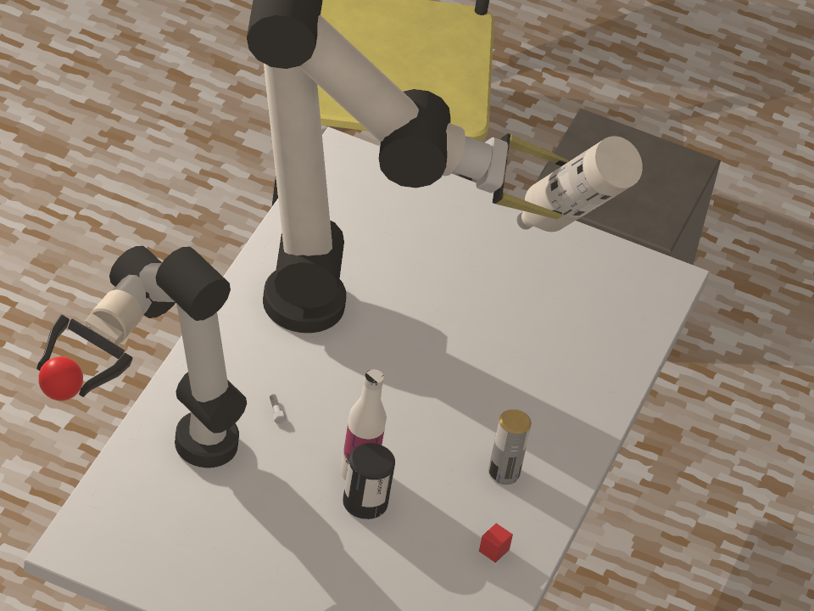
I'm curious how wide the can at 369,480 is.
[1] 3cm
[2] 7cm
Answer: 2
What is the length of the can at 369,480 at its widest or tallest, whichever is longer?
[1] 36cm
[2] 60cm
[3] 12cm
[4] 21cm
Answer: 3
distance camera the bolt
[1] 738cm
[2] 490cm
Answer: 2
